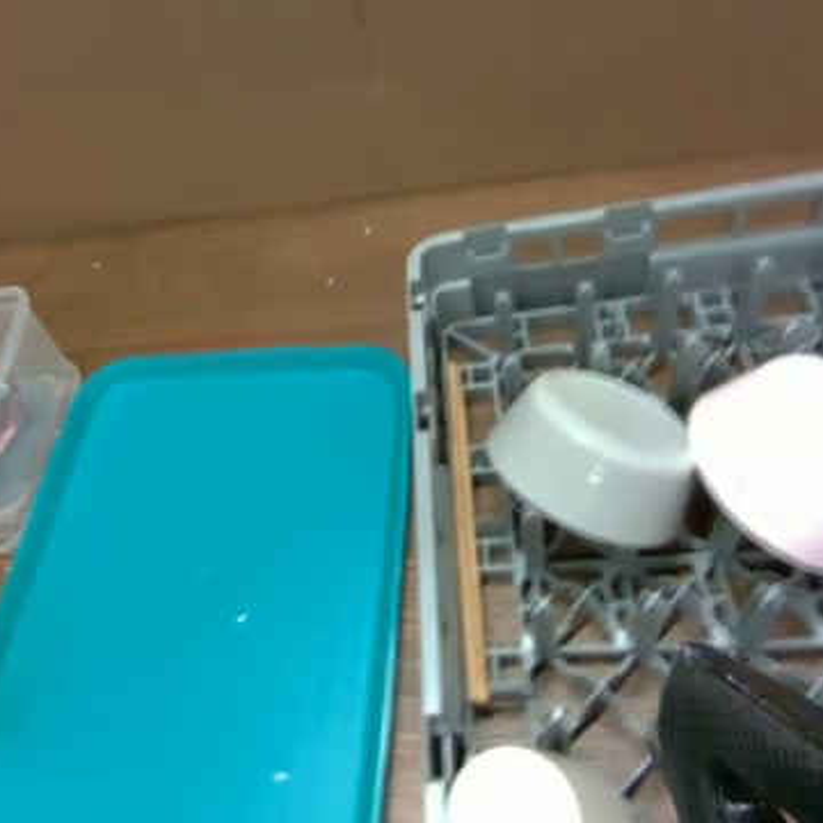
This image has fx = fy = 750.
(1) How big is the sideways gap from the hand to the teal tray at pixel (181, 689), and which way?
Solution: left 8.4 centimetres
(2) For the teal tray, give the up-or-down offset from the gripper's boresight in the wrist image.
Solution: down 30.5 centimetres
